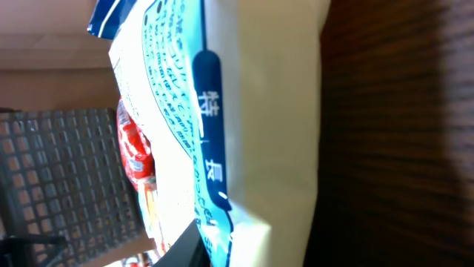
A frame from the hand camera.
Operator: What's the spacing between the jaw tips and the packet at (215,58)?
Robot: 7.0 cm
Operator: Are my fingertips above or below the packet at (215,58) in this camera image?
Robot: below
